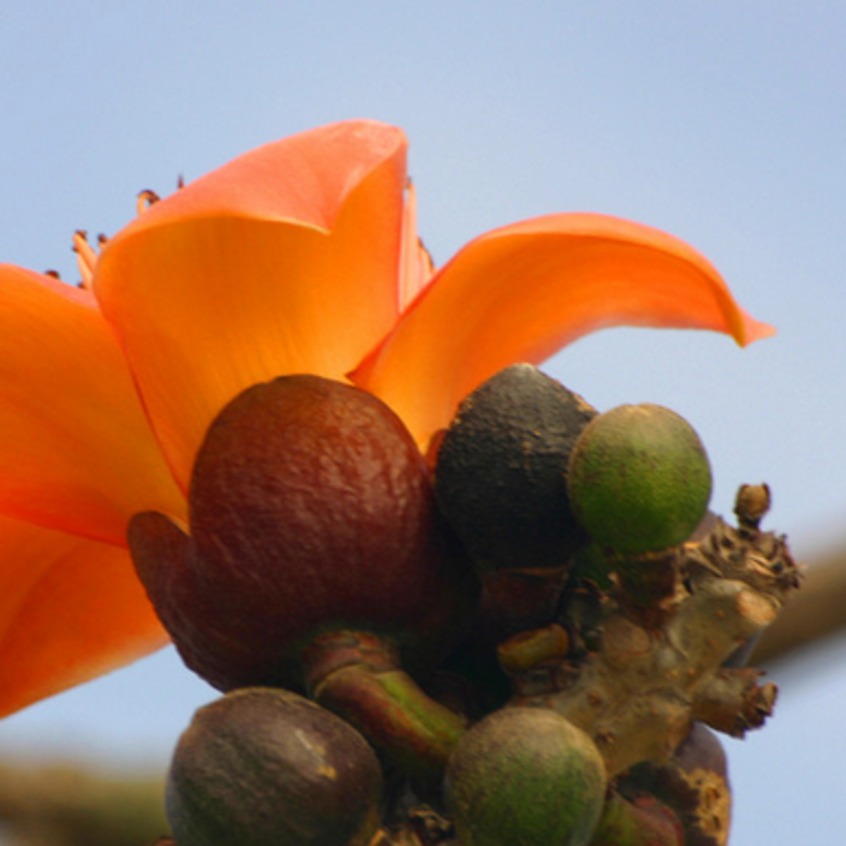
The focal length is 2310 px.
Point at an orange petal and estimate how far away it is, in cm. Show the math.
Position in the image: (541, 307)
Edge pixels: (353, 377), (702, 259)
Size in pixels = sqrt((702 - 353)**2 + (377 - 259)**2) = 368 px
Real size ~ 4.4 cm
Depth = focal length * real size / size in pixels = 2310 * 4.4 / 368 = 27.6 cm
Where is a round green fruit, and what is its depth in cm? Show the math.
Position in the image: (639, 479)
Edge pixels: (635, 551), (643, 405)
Size in pixels = sqrt((643 - 635)**2 + (551 - 405)**2) = 146 px
Real size ~ 1.5 cm
Depth = focal length * real size / size in pixels = 2310 * 1.5 / 146 = 23.7 cm
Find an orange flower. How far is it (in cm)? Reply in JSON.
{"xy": [169, 363], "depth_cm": 26.5}
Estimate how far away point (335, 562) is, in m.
0.251
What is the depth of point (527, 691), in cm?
25.0
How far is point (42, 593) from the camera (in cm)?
30.7
